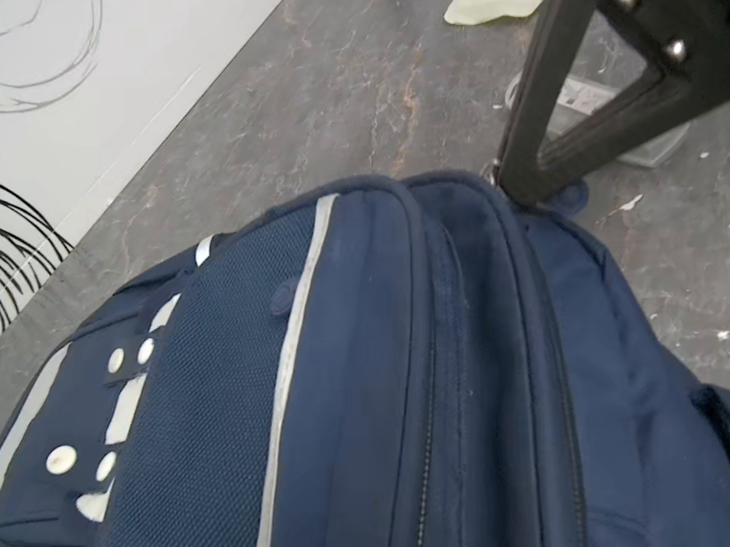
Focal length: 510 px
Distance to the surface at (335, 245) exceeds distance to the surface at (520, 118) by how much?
3.1 cm
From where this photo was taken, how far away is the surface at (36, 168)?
59.5 cm
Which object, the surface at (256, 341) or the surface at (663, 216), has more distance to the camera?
The surface at (663, 216)
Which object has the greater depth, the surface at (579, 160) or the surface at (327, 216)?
The surface at (327, 216)
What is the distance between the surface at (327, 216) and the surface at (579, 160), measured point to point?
10.2 cm
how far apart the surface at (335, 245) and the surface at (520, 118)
8.0 cm
